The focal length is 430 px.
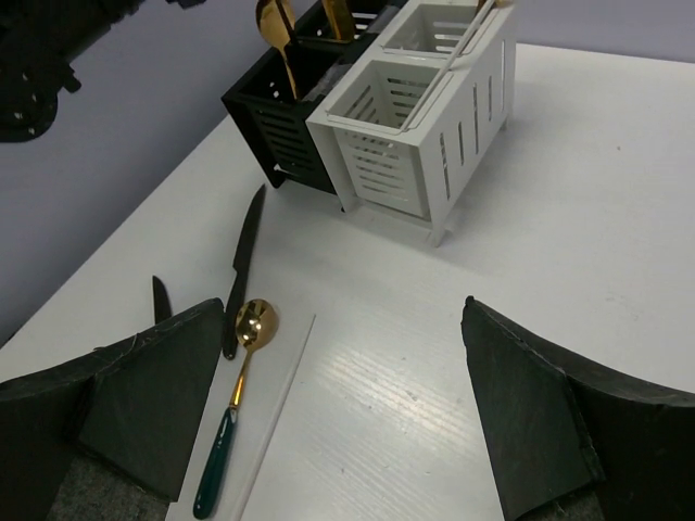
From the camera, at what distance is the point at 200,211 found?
1.714 ft

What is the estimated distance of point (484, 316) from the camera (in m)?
0.123

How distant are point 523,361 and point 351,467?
269 millimetres

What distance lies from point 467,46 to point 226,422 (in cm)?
37.4

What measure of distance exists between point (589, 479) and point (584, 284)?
32.4 centimetres

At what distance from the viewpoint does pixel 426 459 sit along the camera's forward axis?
312 mm

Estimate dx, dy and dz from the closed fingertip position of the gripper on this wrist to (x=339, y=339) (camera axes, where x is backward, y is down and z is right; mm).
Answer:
(-233, 54, -10)

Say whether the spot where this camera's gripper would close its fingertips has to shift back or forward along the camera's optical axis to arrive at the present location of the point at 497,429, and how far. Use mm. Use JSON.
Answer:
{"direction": "back", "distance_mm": 39}

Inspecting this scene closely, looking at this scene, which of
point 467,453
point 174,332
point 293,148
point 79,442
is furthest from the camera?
point 293,148

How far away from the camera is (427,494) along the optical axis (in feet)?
0.982

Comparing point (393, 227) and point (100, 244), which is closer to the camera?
point (393, 227)

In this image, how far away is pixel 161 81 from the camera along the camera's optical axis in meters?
0.570

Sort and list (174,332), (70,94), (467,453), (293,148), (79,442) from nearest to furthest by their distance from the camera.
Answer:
(79,442) → (174,332) → (467,453) → (293,148) → (70,94)

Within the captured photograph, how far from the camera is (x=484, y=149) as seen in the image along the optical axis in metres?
0.422

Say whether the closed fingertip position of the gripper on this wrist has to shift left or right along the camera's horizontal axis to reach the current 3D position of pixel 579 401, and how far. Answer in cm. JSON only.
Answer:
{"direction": "right", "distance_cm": 4.3}

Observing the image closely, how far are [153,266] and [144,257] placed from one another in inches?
0.88

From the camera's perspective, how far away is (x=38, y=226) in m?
0.509

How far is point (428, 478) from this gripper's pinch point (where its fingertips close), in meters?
0.217

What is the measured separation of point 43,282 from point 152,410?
558 millimetres

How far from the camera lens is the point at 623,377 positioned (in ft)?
0.270

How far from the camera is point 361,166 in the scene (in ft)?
1.262

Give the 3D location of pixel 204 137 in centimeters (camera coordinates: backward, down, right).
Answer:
(-64.2, -18.3, -22.9)

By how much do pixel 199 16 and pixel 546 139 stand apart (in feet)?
1.597

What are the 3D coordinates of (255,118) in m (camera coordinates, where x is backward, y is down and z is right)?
(-0.422, -0.139, -0.100)

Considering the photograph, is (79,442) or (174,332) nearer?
(79,442)

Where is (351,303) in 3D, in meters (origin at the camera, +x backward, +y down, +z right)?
(-0.399, 0.042, -0.004)
